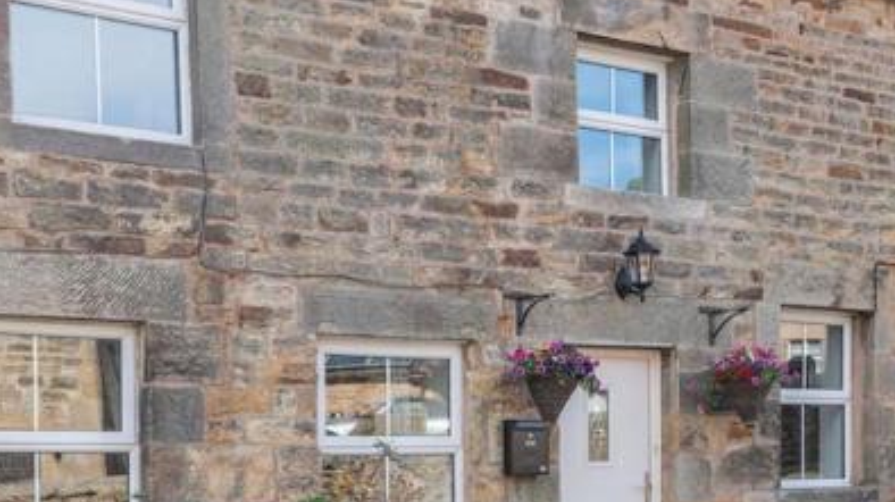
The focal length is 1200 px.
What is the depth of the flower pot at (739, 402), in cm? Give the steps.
Edge pixels: (711, 393), (768, 393)
True size ≈ 37.9 cm
Size in pixels = 768 - 711 = 57 px
Depth = focal length · true size / size in pixels = 1200 · 37.9 / 57 = 797.9 cm
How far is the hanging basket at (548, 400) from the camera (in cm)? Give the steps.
Edge pixels: (525, 385), (577, 385)
True size ≈ 31.2 cm
Size in pixels = 577 - 525 = 52 px
Depth = focal length · true size / size in pixels = 1200 · 31.2 / 52 = 720.0 cm
